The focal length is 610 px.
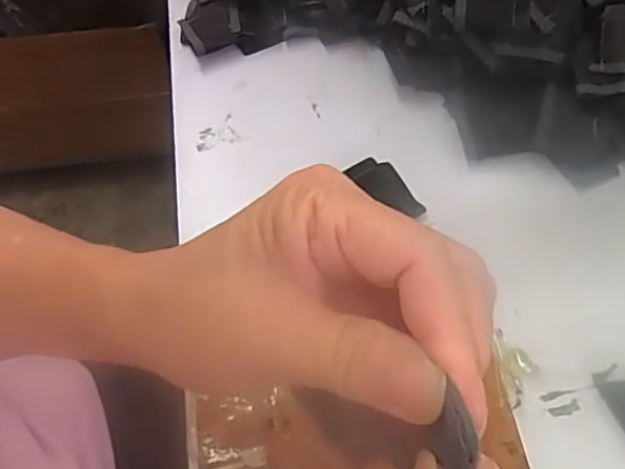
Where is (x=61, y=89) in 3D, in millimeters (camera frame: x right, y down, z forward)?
(-428, -248, 985)

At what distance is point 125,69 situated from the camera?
0.953 meters

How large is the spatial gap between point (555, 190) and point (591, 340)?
0.103m

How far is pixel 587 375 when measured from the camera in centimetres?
39.3

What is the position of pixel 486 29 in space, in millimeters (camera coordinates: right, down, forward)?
(117, -140, 401)

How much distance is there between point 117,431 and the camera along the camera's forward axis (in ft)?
1.553

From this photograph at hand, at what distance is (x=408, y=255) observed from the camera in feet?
0.517

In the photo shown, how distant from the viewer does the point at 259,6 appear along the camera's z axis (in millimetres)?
486

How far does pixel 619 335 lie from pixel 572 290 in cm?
3.5

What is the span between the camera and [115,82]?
38.50 inches

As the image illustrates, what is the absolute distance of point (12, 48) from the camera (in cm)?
88.3

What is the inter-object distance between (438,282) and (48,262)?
0.502 feet

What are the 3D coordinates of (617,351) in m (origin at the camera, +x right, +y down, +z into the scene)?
(0.182, 0.066, 0.399)

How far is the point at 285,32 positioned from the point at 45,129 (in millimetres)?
748

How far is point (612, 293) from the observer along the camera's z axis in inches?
16.36

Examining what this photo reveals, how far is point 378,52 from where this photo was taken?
48.4 centimetres

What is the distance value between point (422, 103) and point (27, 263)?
321 mm
